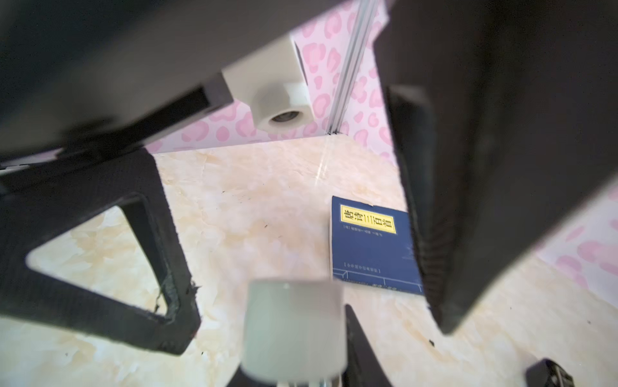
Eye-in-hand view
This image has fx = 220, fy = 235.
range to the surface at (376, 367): 6 cm
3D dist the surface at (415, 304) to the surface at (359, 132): 53 cm
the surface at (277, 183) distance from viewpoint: 40 cm
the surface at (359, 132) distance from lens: 70 cm
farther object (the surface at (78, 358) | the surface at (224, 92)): the surface at (78, 358)
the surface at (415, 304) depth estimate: 27 cm
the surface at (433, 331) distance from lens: 25 cm
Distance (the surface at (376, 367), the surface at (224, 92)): 9 cm
